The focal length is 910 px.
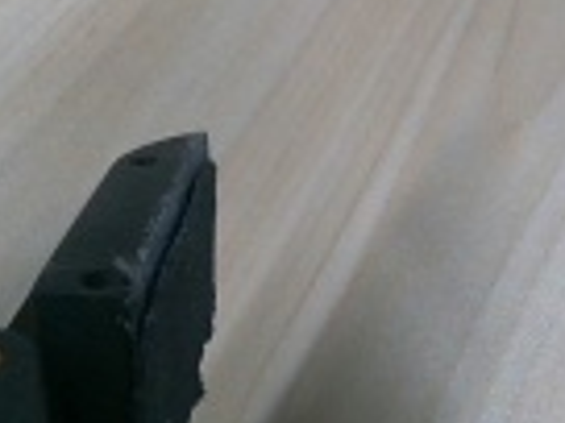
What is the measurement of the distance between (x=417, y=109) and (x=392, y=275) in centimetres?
3.0

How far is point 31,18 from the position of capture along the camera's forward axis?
0.146m

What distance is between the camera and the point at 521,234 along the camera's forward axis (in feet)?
0.477

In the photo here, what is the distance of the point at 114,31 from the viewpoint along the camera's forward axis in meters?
0.148

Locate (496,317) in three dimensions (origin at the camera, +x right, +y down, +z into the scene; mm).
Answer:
(33, 16, 140)

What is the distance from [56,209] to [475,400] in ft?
0.223

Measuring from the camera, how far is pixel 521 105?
6.10 inches

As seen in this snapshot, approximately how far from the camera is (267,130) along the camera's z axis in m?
0.145

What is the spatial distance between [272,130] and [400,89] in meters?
0.024

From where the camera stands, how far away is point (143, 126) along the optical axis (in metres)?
0.142

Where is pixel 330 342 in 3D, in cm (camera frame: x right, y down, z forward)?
(0.7, 1.9, 13.4)

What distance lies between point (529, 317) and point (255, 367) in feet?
0.144

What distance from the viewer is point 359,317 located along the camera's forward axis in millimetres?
136

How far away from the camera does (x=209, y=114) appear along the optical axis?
14.5cm

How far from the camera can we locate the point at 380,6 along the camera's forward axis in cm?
15.8

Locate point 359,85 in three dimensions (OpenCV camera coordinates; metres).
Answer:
(0.013, -0.022, 0.151)
